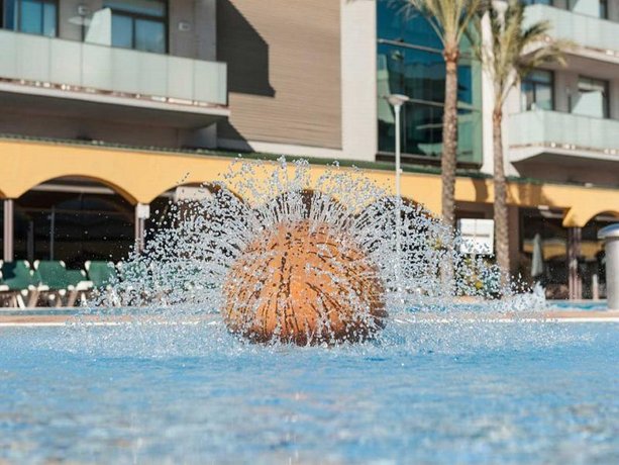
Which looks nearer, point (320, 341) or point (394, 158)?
point (320, 341)

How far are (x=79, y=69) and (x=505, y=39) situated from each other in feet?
41.6

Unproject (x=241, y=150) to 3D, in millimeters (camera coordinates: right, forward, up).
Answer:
(-1804, 26109, 2194)

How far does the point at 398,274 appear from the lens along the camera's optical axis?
9.95m

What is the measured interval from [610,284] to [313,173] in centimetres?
768

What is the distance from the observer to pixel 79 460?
4008mm

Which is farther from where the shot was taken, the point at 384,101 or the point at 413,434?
the point at 384,101

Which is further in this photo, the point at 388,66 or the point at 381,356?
the point at 388,66

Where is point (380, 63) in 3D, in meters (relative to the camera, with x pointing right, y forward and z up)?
(2.11, 29.22, 5.05)

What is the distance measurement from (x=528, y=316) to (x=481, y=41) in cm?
1449

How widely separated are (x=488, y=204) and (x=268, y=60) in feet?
29.1

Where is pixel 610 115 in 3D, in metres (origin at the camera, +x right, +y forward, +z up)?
(10.70, 34.81, 4.15)

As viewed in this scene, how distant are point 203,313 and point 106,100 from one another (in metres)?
13.2

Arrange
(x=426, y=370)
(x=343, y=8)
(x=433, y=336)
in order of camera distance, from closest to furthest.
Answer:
1. (x=426, y=370)
2. (x=433, y=336)
3. (x=343, y=8)

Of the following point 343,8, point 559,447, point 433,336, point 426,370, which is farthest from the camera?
point 343,8

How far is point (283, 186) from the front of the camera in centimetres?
1019

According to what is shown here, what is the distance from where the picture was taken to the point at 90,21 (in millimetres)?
23922

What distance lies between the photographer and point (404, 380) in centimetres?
684

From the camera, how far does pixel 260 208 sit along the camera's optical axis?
9.60 meters

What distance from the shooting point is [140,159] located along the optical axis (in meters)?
22.1

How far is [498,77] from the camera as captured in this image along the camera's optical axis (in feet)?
94.5

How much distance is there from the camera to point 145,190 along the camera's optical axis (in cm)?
2214

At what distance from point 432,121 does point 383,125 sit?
233 centimetres
